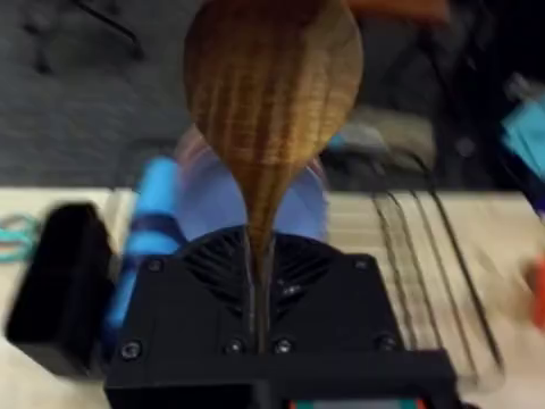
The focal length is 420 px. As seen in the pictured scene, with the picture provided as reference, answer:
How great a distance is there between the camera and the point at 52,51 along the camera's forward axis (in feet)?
7.94

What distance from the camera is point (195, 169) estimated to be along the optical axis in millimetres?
452

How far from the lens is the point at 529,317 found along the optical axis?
21.28 inches

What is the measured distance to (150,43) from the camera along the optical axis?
2527 millimetres

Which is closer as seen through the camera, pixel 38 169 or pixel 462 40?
pixel 38 169

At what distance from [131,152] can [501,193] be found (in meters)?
1.68

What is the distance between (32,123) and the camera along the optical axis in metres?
2.01

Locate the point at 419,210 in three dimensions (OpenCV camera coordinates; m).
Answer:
(0.223, 0.009, 0.643)

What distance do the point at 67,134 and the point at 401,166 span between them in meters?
1.60

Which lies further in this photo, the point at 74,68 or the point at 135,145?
the point at 74,68

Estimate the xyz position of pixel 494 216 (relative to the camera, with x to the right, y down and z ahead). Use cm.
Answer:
(34.0, 1.8, 65.2)

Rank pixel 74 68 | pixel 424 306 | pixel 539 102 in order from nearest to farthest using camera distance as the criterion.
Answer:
pixel 424 306
pixel 539 102
pixel 74 68

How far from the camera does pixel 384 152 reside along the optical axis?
74.24 inches

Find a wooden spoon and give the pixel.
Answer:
[273, 84]

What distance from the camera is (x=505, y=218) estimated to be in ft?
2.13

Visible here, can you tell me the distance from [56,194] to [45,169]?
1.40m

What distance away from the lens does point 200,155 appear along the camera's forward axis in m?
0.46

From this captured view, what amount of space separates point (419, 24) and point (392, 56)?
50.62 inches
